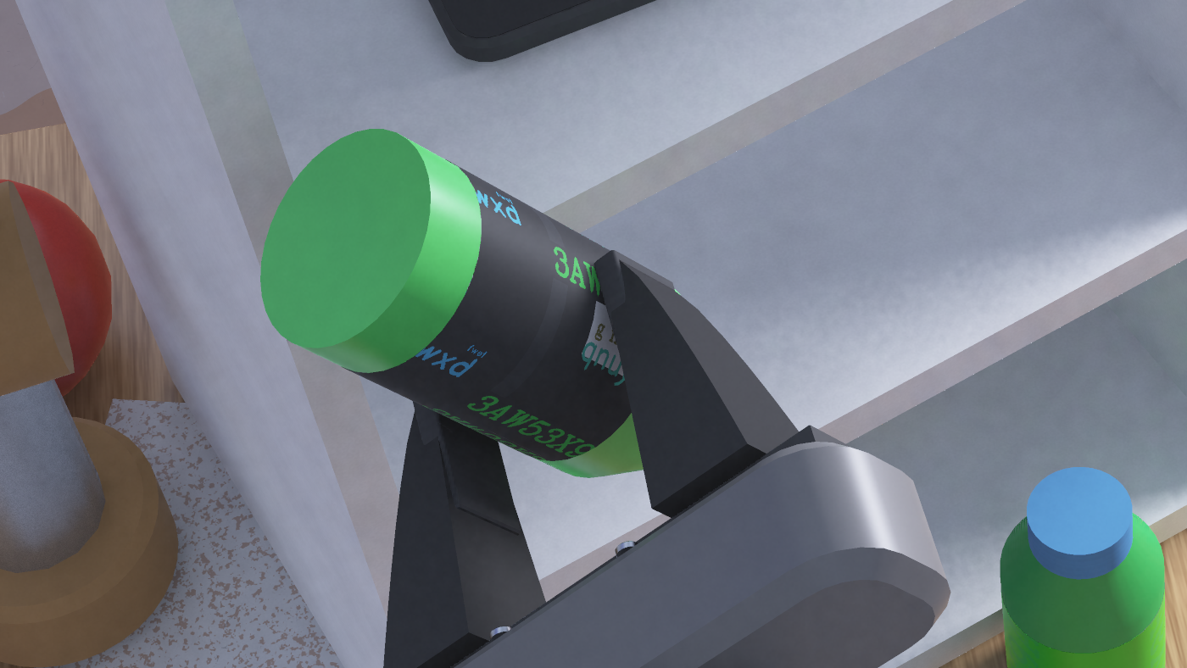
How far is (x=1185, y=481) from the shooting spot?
1059 millimetres

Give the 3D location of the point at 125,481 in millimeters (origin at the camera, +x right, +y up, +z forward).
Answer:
(-151, -48, 1089)

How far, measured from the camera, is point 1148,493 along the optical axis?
1.058 m

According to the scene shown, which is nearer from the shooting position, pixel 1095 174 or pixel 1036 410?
pixel 1095 174

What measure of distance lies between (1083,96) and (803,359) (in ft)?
0.395

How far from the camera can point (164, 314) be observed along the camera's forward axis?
3.451 feet

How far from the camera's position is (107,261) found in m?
1.193

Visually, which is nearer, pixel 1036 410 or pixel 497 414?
pixel 497 414

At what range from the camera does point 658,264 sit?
0.960 m

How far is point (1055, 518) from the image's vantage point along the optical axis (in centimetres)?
96.0

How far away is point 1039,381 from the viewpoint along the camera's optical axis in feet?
3.572

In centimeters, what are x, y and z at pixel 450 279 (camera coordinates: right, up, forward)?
(-2.8, 1.1, 66.6)

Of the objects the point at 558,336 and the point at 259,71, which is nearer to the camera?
the point at 558,336

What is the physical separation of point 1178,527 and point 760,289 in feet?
0.630

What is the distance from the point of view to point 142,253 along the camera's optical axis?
1022mm

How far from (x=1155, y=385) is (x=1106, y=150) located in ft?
0.467

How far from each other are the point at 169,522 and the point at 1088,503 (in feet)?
1.026

